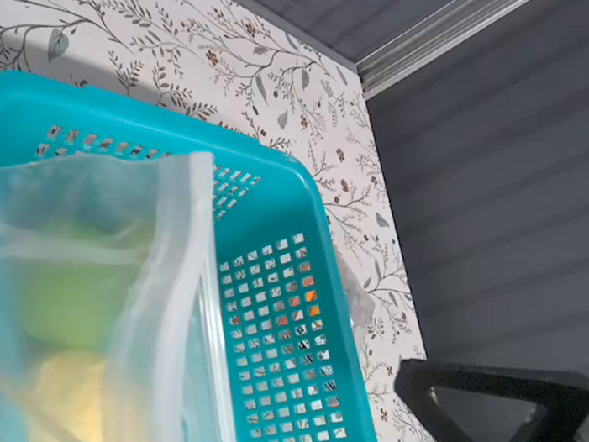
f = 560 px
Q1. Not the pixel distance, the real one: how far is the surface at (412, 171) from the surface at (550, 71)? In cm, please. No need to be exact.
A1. 20 centimeters

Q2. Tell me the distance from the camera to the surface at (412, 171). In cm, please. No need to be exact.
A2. 85 centimeters

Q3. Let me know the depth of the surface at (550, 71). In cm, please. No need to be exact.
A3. 75 centimeters

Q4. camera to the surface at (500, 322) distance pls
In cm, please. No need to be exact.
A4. 74 centimeters

